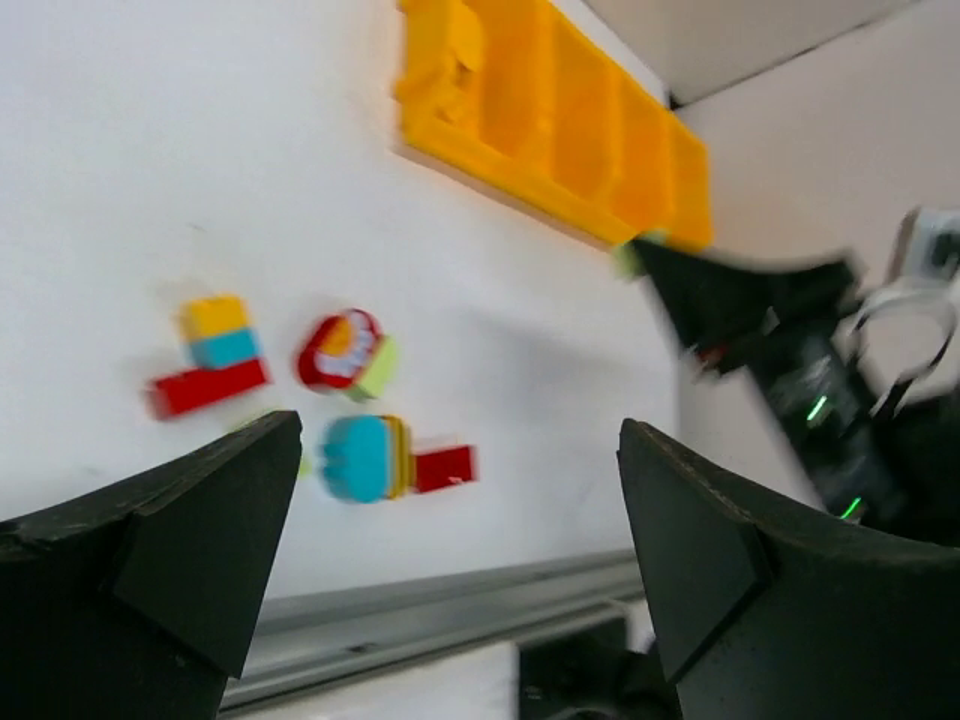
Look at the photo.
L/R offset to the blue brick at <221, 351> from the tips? Left 0.150 m
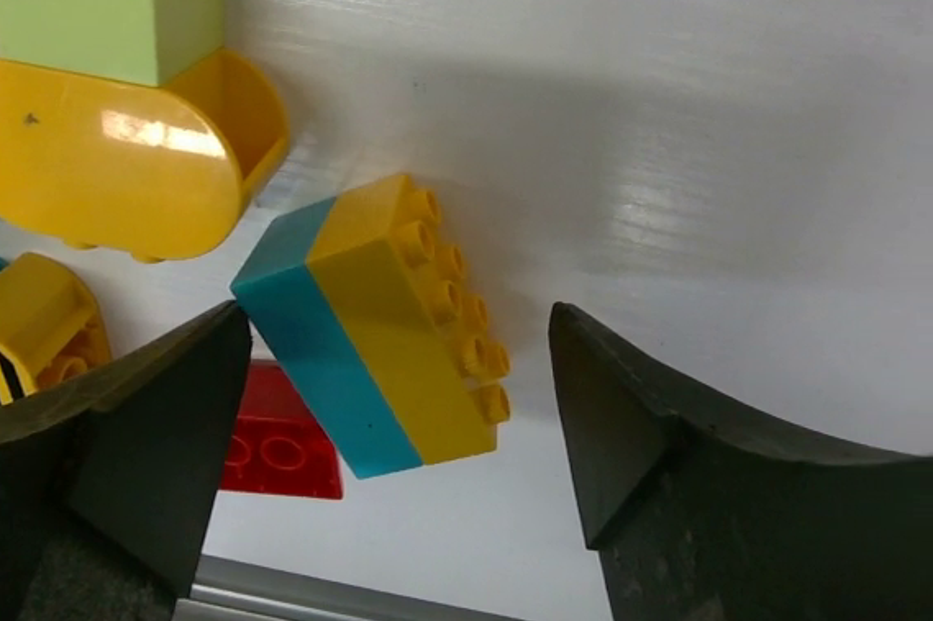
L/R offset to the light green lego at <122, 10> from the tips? Left 0.046 m
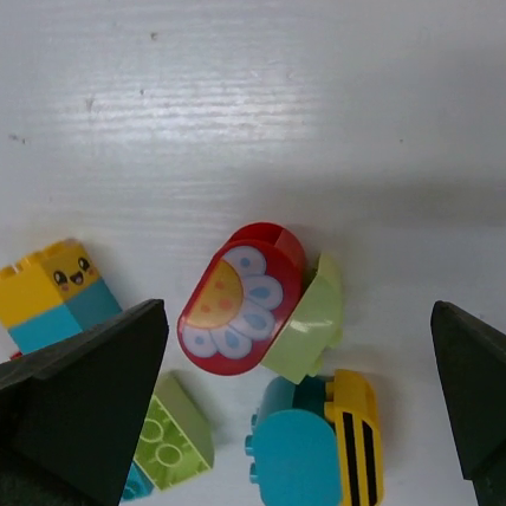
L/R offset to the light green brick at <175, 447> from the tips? Left 0.061 m
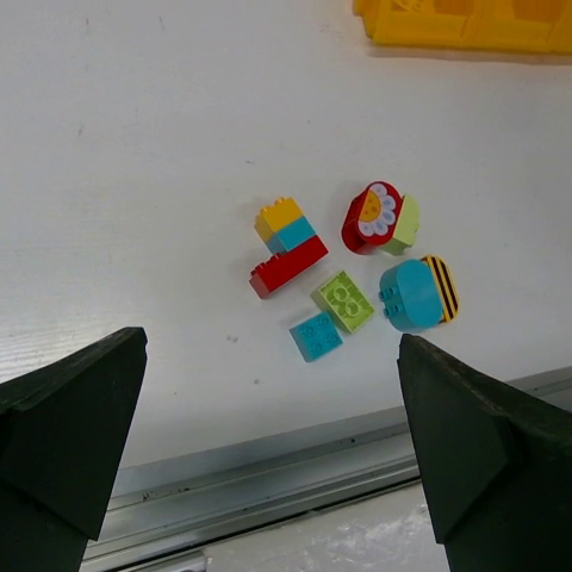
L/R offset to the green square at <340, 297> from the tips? Right 0.049 m
